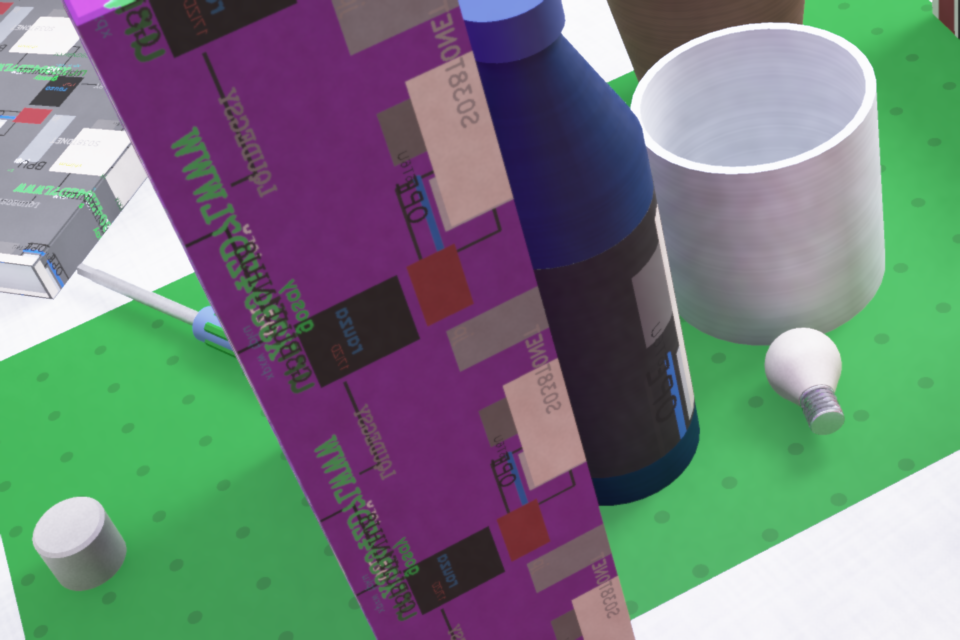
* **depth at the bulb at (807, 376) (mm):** 489
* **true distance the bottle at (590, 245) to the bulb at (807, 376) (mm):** 112
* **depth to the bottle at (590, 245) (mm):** 418
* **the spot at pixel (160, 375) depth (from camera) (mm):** 592
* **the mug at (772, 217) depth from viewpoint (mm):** 488
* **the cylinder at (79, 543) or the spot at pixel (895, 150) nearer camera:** cylinder at (79, 543)
